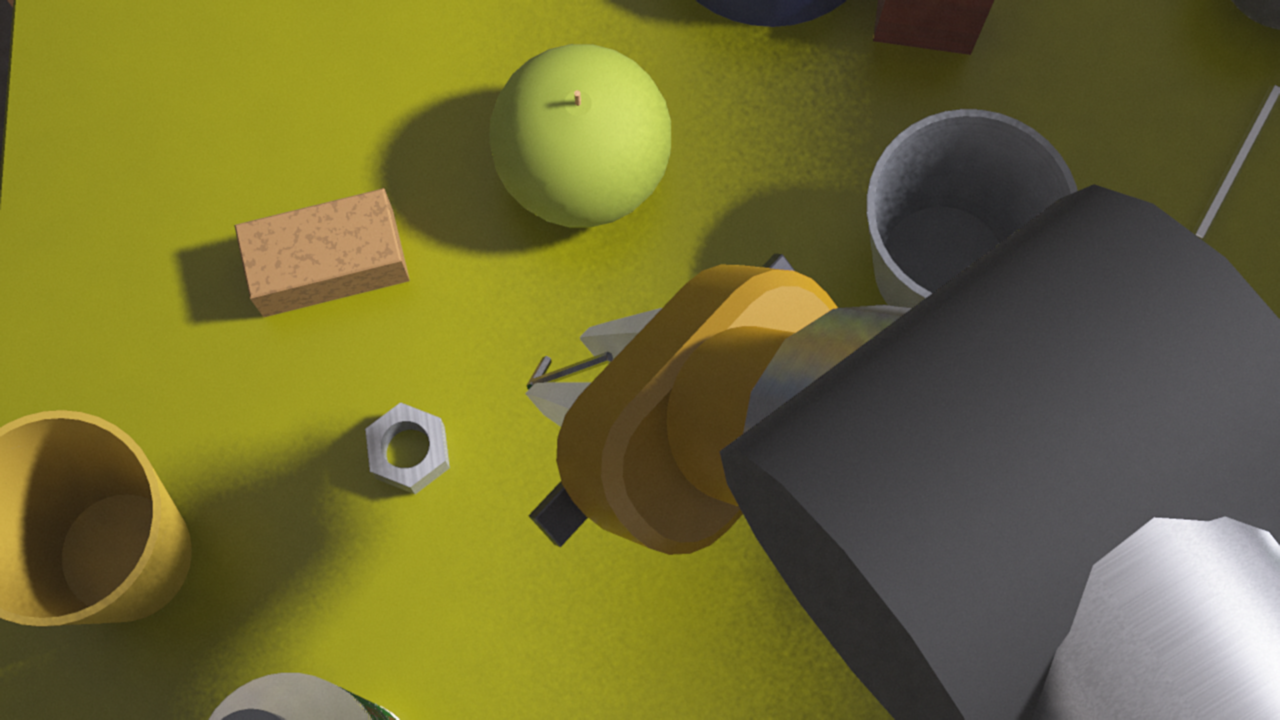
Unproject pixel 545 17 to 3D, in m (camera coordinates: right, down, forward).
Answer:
(-0.044, -0.159, 0.817)

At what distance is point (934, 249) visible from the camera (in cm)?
78.4

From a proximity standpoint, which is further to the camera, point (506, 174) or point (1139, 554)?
point (506, 174)

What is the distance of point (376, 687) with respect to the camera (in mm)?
738

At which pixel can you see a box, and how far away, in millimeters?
(321, 253), 755 millimeters

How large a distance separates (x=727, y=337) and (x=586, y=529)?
23.9 cm

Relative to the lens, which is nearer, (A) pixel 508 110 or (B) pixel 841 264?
(A) pixel 508 110

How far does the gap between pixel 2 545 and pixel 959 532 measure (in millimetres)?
451

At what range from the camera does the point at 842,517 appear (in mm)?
384

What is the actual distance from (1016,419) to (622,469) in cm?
17.3

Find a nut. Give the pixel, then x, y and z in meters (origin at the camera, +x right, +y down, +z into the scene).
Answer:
[398, 424], at (-0.103, 0.028, 0.753)

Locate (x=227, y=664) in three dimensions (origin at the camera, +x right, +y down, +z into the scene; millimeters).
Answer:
(-173, 128, 740)

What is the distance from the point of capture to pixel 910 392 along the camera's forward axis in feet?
1.30

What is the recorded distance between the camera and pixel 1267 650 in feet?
1.23

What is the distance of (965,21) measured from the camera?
0.78 metres

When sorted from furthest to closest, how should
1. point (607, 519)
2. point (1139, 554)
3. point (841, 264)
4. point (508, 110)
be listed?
point (841, 264) > point (508, 110) > point (607, 519) > point (1139, 554)

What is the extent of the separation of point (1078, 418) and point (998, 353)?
0.93 inches

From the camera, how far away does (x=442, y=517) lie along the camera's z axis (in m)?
0.76

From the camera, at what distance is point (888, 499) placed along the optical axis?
0.38 metres
